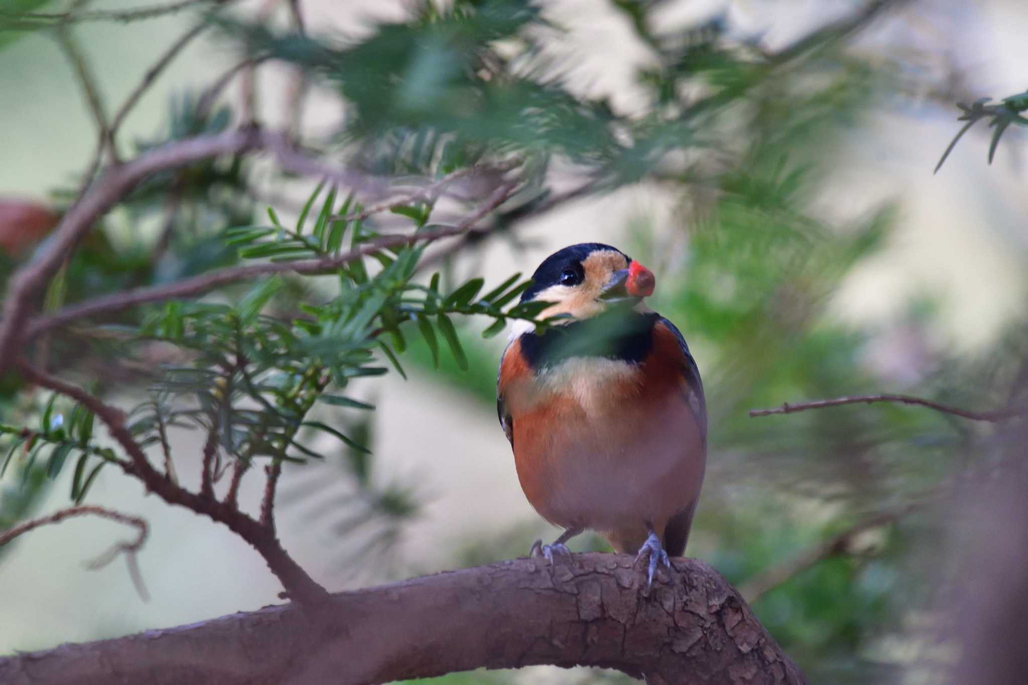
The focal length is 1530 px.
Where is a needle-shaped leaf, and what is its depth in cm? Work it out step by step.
Position in the image: (336, 434)
Endpoints: (304, 421), (370, 452)
Size in pixels = √((370 - 304)² + (452 - 421)²) = 73 px
Actual size ≈ 2.0 cm
Depth = focal length · actual size / size in pixels = 1530 · 2.0 / 73 = 41.9 cm
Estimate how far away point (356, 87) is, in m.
0.37
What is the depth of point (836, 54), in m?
0.36
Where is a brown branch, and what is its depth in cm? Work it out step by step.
Position in the image: (252, 273)
Endpoints: (26, 330), (515, 187)
Size in pixels = √((515 - 26)² + (330 - 187)²) = 509 px
Actual size ≈ 13.7 cm
Depth = focal length · actual size / size in pixels = 1530 · 13.7 / 509 = 41.2 cm
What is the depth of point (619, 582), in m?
0.56
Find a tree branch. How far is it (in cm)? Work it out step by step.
Position in the image: (189, 498)
Endpoints: (23, 363), (322, 600)
Size in pixels = √((322 - 23)² + (600 - 363)²) = 382 px
Actual size ≈ 10.4 cm
Depth = focal length · actual size / size in pixels = 1530 · 10.4 / 382 = 41.7 cm
